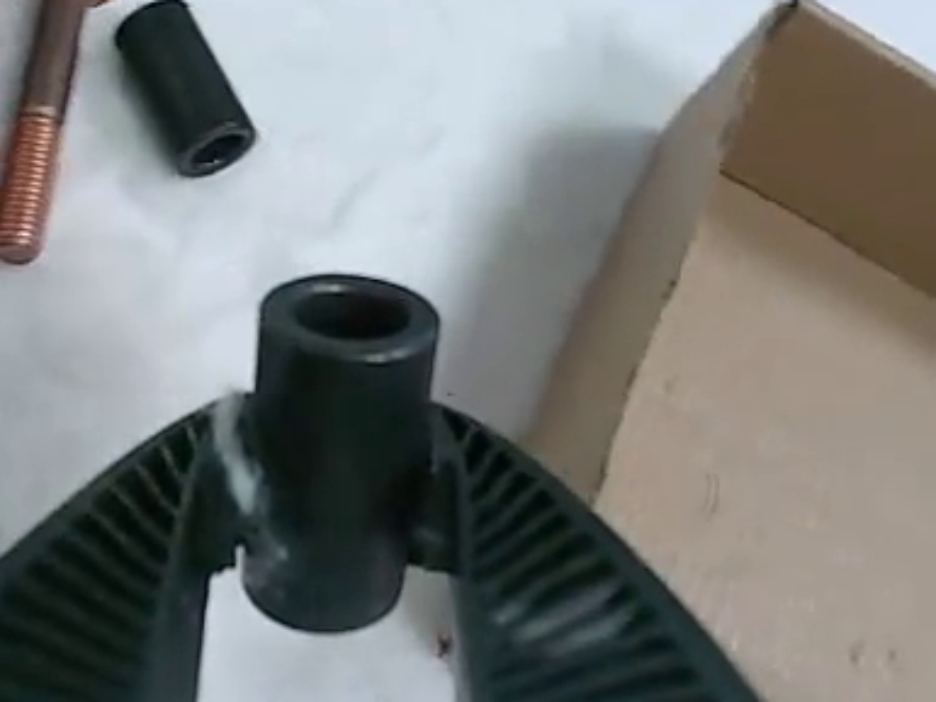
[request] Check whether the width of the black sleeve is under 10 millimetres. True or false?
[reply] False
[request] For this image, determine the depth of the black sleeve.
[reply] 118 millimetres
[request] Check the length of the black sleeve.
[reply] 42 millimetres
